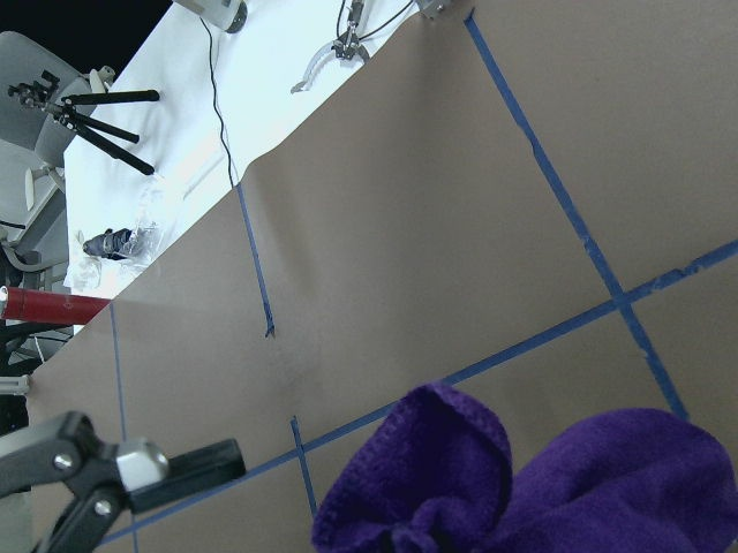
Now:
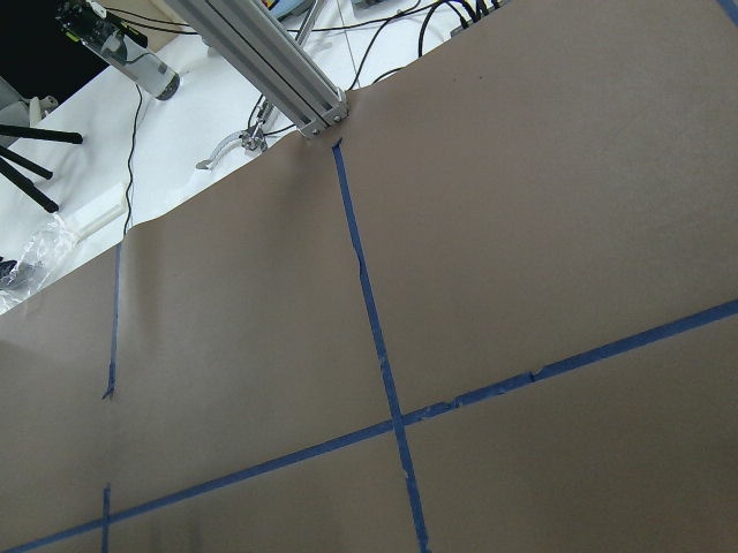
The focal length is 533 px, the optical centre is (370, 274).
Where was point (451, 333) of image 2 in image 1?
[671, 192]
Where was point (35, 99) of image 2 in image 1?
[93, 72]
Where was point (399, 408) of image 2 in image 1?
[619, 285]
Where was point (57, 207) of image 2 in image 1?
[152, 169]
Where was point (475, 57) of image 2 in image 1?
out of view
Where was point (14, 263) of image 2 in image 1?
[128, 230]
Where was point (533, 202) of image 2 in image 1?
out of view
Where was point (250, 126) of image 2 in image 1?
[341, 33]
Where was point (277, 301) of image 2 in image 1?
[436, 203]
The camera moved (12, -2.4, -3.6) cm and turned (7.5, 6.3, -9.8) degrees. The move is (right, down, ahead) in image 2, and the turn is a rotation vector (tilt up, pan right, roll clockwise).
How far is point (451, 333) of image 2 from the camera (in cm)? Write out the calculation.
Same point in image 1: (671, 192)
Lens distortion: small
With the camera's turn undone = (671, 192) rotated by (-7.5, -6.3, 9.8) degrees = (600, 309)
Disparity in x = 600 - 451 = 149 px
Pixels from centre = 600 - 370 = 230 px
Depth = (focal length · move right - pixels from centre · move ahead) / disparity = (533 · 12 - 230 · (-3.6)) / 149 = (6396 - (-828)) / 149 = 7224 / 149 = 48.5 cm
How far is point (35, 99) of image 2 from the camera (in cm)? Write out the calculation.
Same point in image 1: (93, 72)
Lens distortion: small
With the camera's turn undone = (93, 72) rotated by (-7.5, -6.3, 9.8) degrees = (64, 90)
Disparity in x = 64 - 35 = 29 px
Pixels from centre = 64 - 370 = -306 px
Depth = (focal length · move right - pixels from centre · move ahead) / disparity = (533 · 12 - (-306) · (-3.6)) / 29 = (6396 - 1101.6) / 29 = 5294.4 / 29 = 182.6 cm
